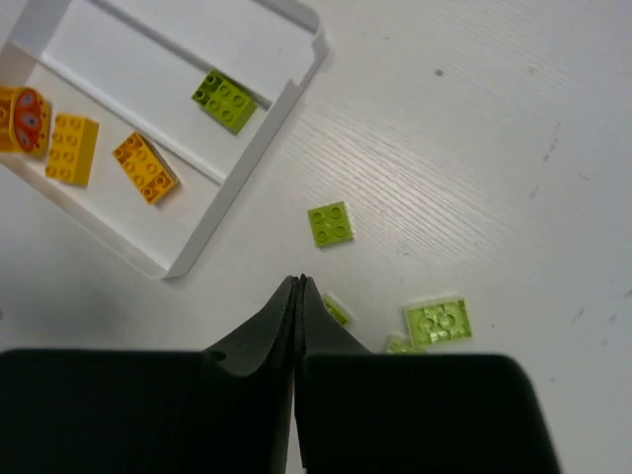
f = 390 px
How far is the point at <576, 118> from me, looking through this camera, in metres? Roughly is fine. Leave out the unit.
0.31
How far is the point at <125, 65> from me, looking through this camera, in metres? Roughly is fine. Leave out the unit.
0.38
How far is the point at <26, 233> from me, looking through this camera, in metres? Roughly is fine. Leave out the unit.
0.40
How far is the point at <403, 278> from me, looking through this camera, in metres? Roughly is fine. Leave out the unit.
0.33
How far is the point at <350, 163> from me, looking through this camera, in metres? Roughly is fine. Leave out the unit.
0.34
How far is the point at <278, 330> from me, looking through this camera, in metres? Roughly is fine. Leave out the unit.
0.09
